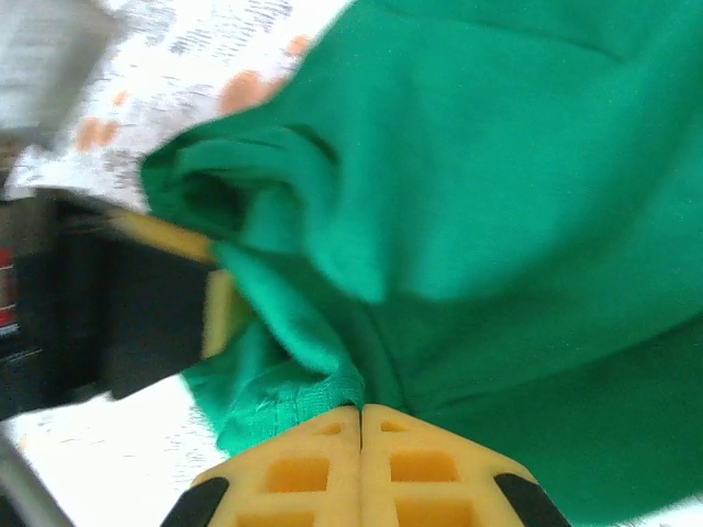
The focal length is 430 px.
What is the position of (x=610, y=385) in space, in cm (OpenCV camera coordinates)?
(8.5, 4.1, 14.2)

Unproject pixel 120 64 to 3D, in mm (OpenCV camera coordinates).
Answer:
(-243, -206, 439)

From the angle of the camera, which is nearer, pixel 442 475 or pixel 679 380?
pixel 442 475

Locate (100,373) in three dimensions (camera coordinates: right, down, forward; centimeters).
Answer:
(-8.6, 3.7, 14.3)

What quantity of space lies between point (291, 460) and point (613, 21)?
0.631ft

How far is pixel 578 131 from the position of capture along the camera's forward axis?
0.155 meters

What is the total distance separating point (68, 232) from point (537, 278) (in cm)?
15.3

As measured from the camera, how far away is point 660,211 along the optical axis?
14.7 centimetres

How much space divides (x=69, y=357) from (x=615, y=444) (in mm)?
177

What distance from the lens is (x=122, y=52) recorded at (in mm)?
443

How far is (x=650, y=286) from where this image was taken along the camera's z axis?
14.3cm

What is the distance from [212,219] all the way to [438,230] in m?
0.107

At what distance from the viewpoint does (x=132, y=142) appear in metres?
0.382

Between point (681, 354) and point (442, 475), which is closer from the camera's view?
point (442, 475)

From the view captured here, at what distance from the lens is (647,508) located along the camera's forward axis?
0.128 meters

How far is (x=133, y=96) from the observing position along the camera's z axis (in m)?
0.404

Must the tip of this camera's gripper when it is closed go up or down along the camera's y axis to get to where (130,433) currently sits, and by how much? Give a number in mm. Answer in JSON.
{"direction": "down", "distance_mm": 76}

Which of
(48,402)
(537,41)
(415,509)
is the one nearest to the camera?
(415,509)

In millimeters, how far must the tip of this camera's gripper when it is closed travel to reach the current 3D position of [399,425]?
16

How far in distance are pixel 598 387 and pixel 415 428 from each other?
0.097 meters

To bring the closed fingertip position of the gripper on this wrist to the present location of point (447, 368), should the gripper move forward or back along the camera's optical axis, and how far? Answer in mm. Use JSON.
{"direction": "forward", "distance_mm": 65}

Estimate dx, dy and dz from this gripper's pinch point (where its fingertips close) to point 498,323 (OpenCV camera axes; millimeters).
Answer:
(51, -14, 64)

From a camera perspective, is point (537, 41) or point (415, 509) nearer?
point (415, 509)

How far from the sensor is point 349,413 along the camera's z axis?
3.36 inches

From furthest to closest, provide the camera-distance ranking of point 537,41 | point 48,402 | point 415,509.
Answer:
point 537,41 > point 48,402 > point 415,509

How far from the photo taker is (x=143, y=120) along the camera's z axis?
0.382 metres

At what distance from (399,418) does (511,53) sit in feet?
0.509
